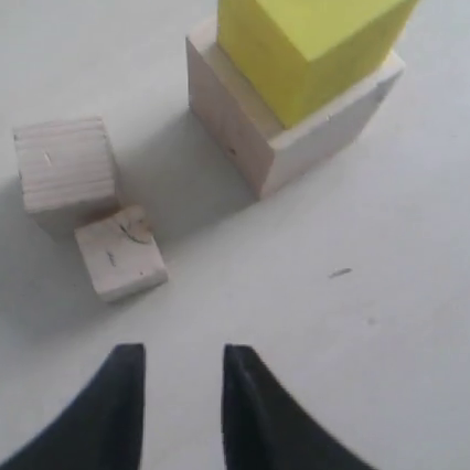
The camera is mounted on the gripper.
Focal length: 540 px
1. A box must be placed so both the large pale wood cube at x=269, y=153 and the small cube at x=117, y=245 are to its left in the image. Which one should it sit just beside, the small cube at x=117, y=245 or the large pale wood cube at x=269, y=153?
the large pale wood cube
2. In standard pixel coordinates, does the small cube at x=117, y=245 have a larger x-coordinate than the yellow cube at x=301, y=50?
no
